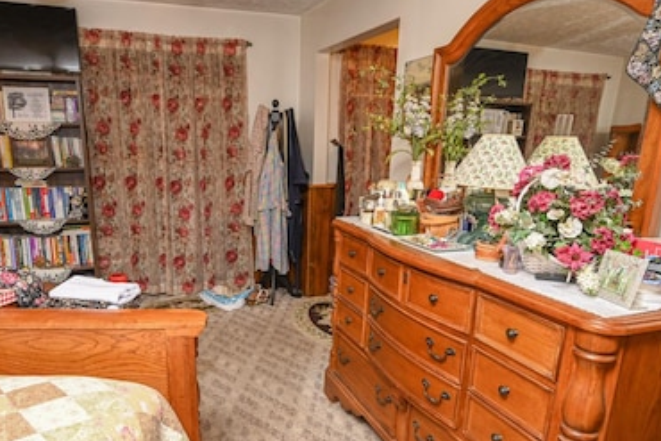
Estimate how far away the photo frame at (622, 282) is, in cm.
111.1
